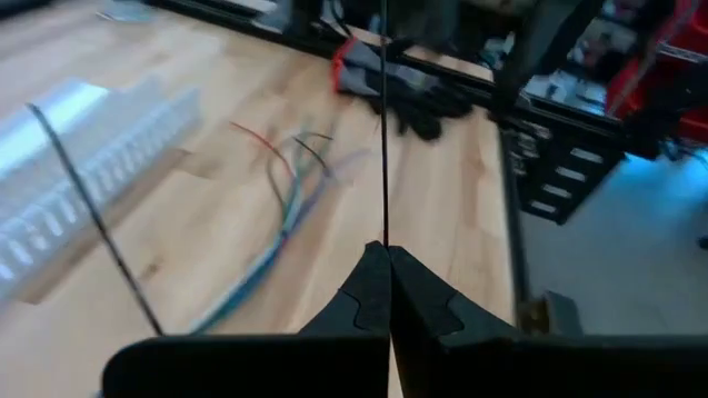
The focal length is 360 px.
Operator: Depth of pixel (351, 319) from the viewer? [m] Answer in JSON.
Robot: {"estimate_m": 0.063}
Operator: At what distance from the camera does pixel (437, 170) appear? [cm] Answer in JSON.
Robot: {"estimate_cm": 46.2}
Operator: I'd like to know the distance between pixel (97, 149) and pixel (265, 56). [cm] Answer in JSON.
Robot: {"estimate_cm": 31.6}
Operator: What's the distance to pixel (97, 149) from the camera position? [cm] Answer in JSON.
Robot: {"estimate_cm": 35.7}
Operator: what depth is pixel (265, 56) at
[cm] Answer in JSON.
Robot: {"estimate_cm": 58.9}
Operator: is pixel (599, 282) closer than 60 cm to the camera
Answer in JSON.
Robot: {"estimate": false}
